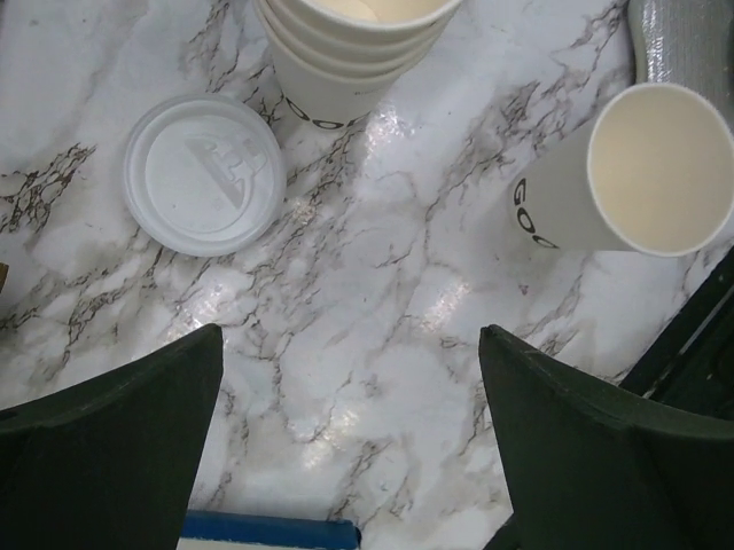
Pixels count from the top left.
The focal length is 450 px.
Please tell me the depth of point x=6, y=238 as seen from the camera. ~26.7 centimeters
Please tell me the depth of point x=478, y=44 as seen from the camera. ~32.3 centimeters
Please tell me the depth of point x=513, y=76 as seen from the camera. ~32.8 centimeters
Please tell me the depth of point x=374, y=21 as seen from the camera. ~15.4 centimeters
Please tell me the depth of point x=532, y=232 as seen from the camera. ~30.1 centimeters
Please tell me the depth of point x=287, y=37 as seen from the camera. ~17.3 centimeters
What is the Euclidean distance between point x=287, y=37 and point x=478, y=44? ~20.3 centimeters
